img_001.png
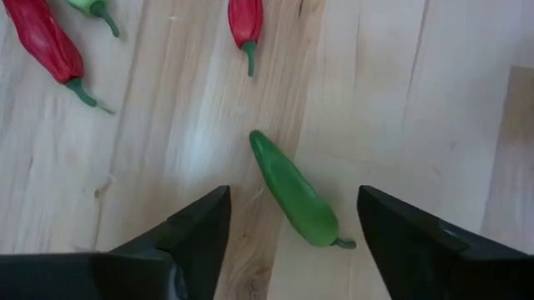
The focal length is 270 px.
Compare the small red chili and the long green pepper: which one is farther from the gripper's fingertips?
the small red chili
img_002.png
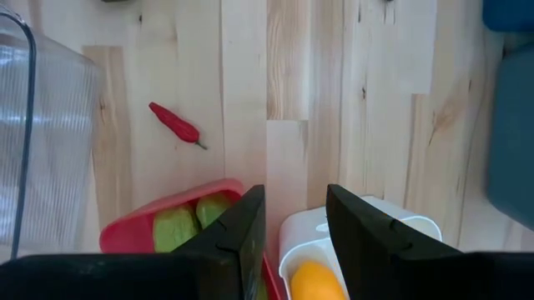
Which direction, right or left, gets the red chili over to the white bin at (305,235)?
right
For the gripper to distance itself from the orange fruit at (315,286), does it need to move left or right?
left
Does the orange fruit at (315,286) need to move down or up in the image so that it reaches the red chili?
up
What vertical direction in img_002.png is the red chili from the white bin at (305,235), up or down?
up
